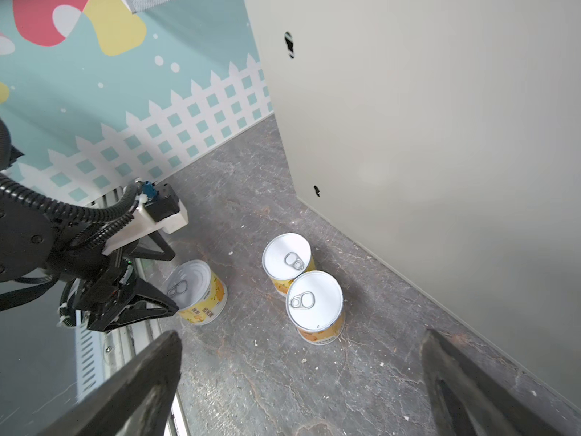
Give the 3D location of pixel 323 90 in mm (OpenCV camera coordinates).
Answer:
(36, -131, 261)

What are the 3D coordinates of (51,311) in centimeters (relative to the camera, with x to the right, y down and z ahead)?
(-45.4, 16.6, 49.0)

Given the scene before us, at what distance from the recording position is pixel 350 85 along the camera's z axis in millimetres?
228

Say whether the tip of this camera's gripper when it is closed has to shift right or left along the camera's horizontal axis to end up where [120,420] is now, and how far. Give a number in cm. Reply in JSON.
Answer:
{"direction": "left", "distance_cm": 4.6}

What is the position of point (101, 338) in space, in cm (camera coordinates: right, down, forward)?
(-31.3, 18.7, 42.8)

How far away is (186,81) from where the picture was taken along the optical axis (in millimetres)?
656

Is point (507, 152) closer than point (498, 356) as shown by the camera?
Yes

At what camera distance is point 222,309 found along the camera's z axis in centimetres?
41.0

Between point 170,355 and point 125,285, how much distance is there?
24.5cm

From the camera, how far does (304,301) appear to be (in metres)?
0.33

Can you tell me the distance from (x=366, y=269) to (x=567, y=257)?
245mm

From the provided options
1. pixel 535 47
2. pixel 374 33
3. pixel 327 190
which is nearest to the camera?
pixel 535 47

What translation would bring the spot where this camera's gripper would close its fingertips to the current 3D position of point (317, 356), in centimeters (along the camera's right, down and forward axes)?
(3.4, 12.9, 24.3)

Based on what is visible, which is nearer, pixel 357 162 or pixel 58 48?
pixel 357 162

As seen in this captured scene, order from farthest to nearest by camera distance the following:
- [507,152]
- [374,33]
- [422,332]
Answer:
[422,332], [374,33], [507,152]

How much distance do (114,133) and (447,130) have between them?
2.419 feet

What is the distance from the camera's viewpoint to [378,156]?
0.829ft

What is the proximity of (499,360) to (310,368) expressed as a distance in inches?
9.00

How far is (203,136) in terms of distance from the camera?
2.493 ft

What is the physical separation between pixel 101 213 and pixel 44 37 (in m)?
0.51

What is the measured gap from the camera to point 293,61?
0.27 meters

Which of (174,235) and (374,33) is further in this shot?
(174,235)

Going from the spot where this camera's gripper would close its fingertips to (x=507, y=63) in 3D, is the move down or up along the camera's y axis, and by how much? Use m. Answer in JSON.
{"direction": "up", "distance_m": 0.128}

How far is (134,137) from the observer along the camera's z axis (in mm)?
661

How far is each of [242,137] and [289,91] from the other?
43.9 centimetres

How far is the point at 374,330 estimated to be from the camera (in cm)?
34.0

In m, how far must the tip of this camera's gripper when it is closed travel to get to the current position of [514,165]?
0.18
